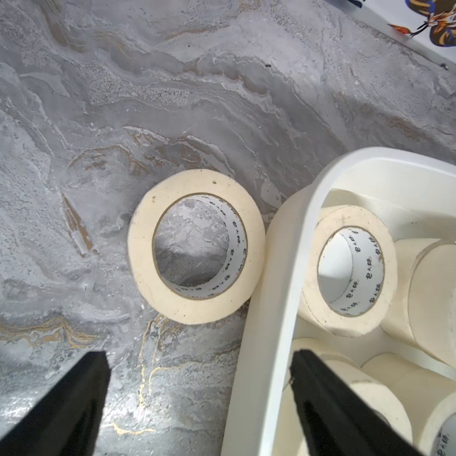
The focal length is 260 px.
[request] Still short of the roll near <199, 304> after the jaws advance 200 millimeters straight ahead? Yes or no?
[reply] no
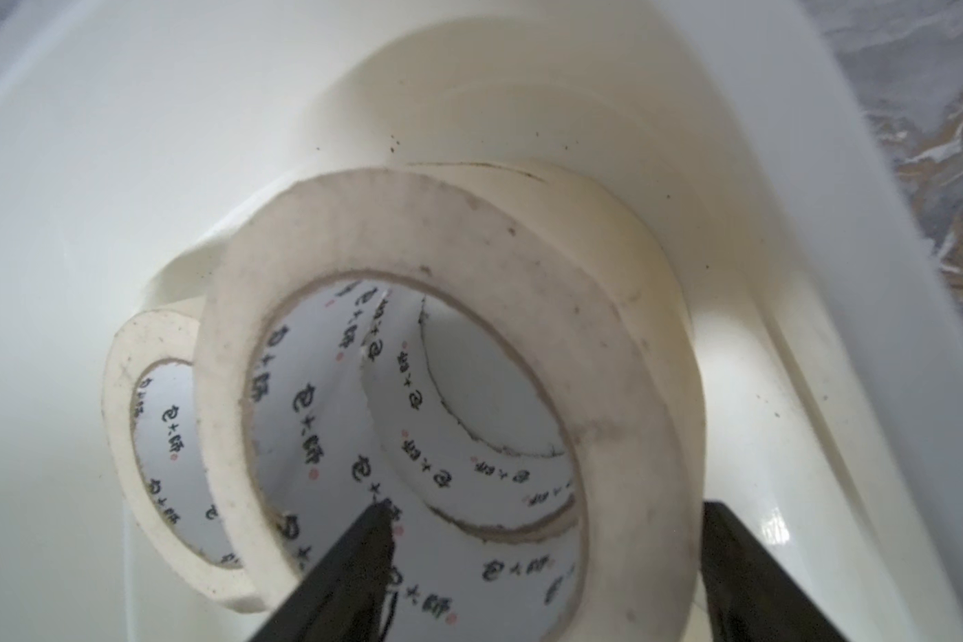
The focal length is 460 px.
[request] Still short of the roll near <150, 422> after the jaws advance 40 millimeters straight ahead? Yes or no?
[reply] yes
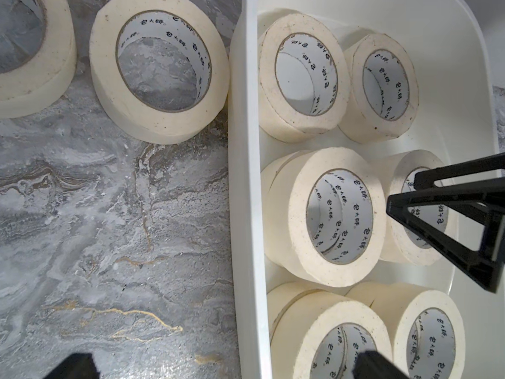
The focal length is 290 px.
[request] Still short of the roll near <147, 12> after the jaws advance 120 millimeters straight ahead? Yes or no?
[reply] yes
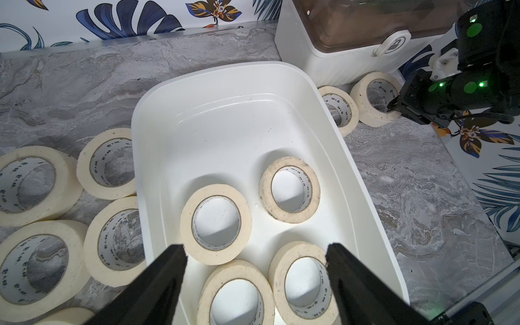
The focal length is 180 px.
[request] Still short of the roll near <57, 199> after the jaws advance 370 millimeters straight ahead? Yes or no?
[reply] no
